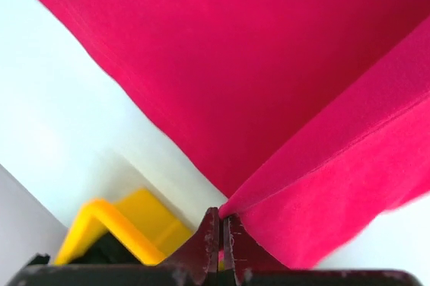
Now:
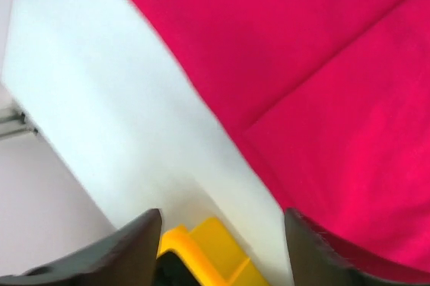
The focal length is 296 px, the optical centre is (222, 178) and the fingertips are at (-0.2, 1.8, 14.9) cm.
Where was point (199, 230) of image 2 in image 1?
[127, 201]
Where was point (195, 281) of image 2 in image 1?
[117, 242]
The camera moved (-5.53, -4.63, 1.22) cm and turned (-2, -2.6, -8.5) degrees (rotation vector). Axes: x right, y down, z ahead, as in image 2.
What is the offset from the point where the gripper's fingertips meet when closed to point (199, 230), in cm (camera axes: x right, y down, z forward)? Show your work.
Same point in image 1: (127, 201)
Lens distortion: small
Corrected for the turn = (127, 201) rotated by (2, 2.6, 8.5) degrees = (140, 177)
Disparity in x = 140 - 199 = -59 px
Pixels from centre = 140 - 222 = -82 px
Depth = (focal length × move right - pixels from centre × move ahead) / disparity = (296 × (-5.53) - (-82) × 1.22) / (-59) = (-1636.88 - (-100.04)) / (-59) = -1536.84 / (-59) = 26.0 cm
Right of the camera = (x - centre x) × depth / focal length = (199 - 222) × 26.0 / 296 = -2.0 cm
Down from the camera = (y - centre y) × depth / focal length = (230 - 178) × 26.0 / 296 = 4.6 cm
From the fingertips = (right, down, depth) - fingertips = (-2.0, 4.6, 26.0) - (-0.2, 1.8, 14.9) = (-1.8, 2.8, 11.1) cm
Between the fingers? no
